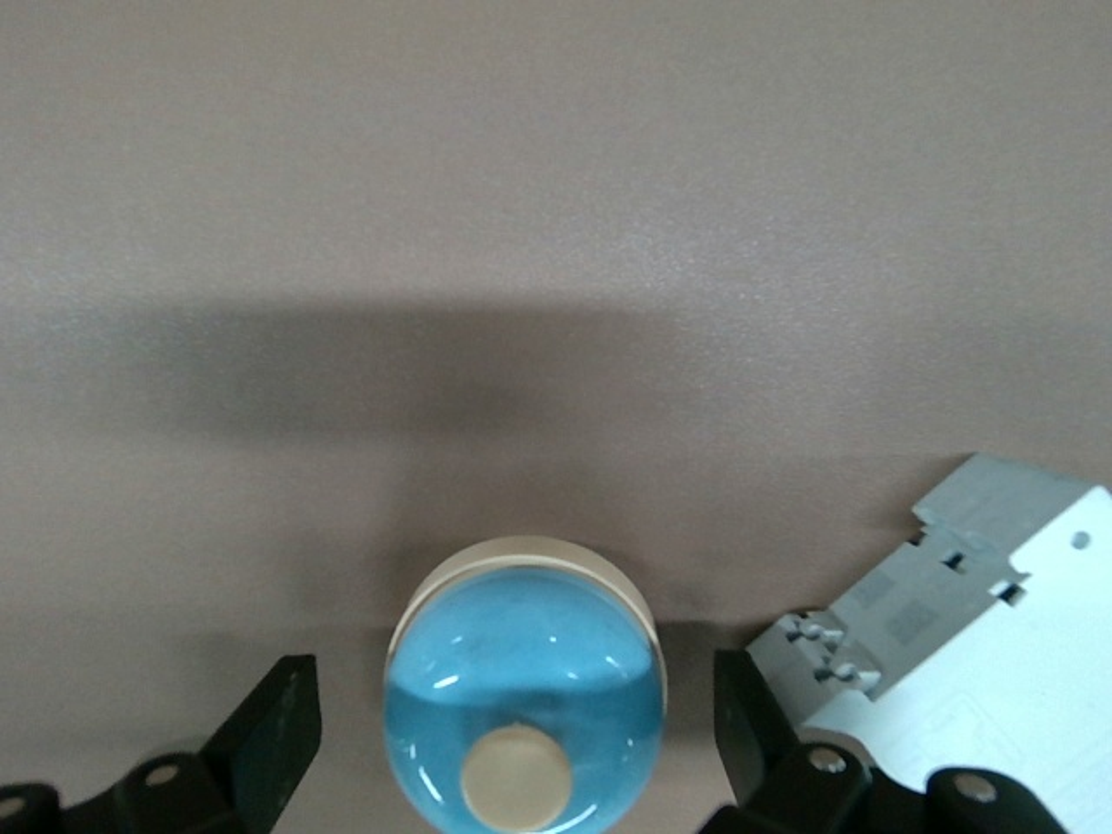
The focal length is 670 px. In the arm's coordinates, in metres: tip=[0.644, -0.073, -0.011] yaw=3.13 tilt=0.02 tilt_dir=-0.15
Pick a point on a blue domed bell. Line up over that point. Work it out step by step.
Blue domed bell: pixel (523, 697)
Where the gripper would land: (515, 664)
Offset right in the image ≈ 0.005 m
Offset up in the image ≈ 0.013 m, ignoring height (the point only appears below the landing spot because of the viewpoint)
Image right, in the arm's axes = (cos(yaw), sin(yaw)) = (cos(3.13), sin(3.13)) = (-1.000, 0.012)
Image up, in the arm's axes = (-sin(yaw), cos(yaw)) = (-0.012, -1.000)
Move = offset right × image right + offset up × image up = 0.005 × (-1.000, 0.012) + 0.013 × (-0.012, -1.000) = (-0.005, -0.013) m
New position = tip + move = (0.644, -0.073) + (-0.005, -0.013) = (0.639, -0.086) m
Length of the move = √((-0.005)² + (-0.013)²) = 0.014 m
Lined up before moving (within 0.02 m)? 0.014 < 0.02, so yes
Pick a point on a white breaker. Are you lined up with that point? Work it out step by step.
White breaker: pixel (973, 628)
Where the gripper would land: (515, 664)
Offset right in the image ≈ 0.086 m
Offset up in the image ≈ 0.026 m
Image right, in the arm's axes = (cos(yaw), sin(yaw)) = (cos(3.13), sin(3.13)) = (-1.000, 0.012)
Image up, in the arm's axes = (-sin(yaw), cos(yaw)) = (-0.012, -1.000)
Move = offset right × image right + offset up × image up = 0.086 × (-1.000, 0.012) + 0.026 × (-0.012, -1.000) = (-0.086, -0.025) m
New position = tip + move = (0.644, -0.073) + (-0.086, -0.025) = (0.558, -0.098) m
Length of the move = √((-0.086)² + (-0.025)²) = 0.090 m
Lined up (within 0.02 m)? 0.090 ≥ 0.02, so no
